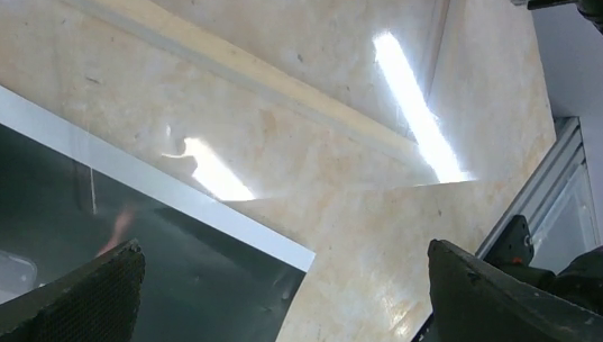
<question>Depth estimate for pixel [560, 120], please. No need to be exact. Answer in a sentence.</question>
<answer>From the viewpoint of this photo, pixel [560, 120] is 726 millimeters away.</answer>
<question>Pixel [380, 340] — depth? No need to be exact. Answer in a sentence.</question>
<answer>The depth of pixel [380, 340] is 453 millimeters.</answer>
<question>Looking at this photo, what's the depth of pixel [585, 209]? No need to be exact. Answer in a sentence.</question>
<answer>The distance from the camera to pixel [585, 209] is 761 millimeters.</answer>
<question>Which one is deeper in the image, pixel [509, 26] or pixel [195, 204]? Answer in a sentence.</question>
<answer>Comparing pixel [195, 204] with pixel [509, 26], the object at greater depth is pixel [509, 26].</answer>
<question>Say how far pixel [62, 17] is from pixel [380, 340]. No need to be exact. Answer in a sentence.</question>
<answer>The distance from pixel [62, 17] to pixel [380, 340] is 370 millimeters.</answer>
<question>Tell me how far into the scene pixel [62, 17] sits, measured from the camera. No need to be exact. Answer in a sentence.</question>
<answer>Relative to the camera, pixel [62, 17] sits at a depth of 258 millimeters.</answer>
